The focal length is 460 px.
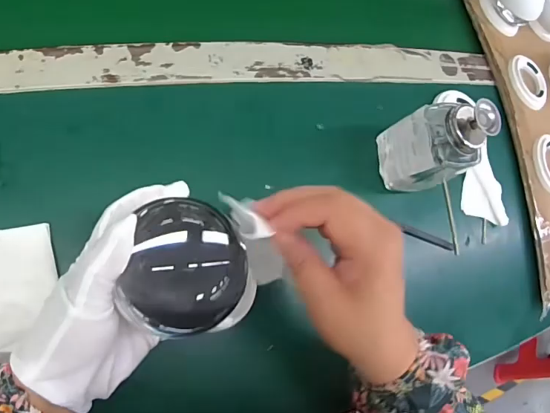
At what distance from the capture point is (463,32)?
22.49 inches

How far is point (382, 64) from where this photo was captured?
0.458m

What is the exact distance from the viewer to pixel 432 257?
44.0cm

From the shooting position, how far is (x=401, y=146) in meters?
0.391

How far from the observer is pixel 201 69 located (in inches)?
15.15

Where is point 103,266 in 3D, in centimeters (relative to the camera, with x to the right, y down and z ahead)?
(-8.1, 3.0, 20.7)

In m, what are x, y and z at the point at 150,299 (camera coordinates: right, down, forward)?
(-0.062, 0.049, 0.227)

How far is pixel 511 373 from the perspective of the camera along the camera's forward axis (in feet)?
4.578

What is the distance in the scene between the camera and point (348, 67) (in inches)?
17.44

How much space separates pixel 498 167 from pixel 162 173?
0.378 m

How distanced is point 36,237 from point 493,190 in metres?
0.461

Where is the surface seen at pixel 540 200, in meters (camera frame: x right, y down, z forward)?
(0.332, 0.004, 0.496)

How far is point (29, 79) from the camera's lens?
12.93 inches

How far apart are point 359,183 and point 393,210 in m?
0.045

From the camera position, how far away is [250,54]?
40.6 centimetres

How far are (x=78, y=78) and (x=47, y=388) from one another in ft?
0.822

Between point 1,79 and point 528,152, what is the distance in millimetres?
576
